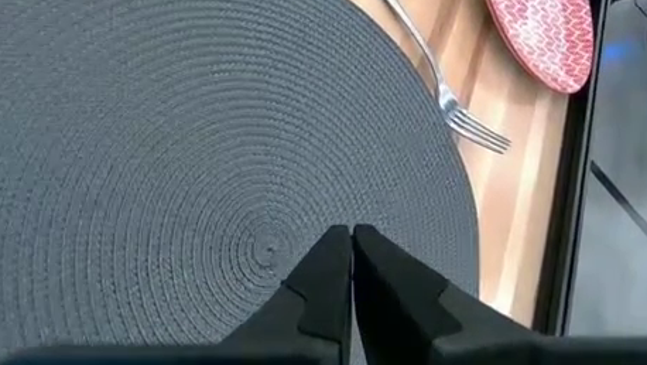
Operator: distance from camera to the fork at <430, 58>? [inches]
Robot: Roughly 13.5 in.
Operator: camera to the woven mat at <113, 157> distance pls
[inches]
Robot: Depth: 8.1 in.
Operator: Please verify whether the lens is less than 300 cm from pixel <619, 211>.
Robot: Yes.
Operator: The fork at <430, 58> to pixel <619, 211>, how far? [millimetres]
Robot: That's roughly 1762 mm.
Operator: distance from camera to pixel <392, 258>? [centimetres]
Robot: About 8.5 cm.
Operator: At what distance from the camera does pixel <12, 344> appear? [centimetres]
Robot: I'd estimate 17.5 cm.
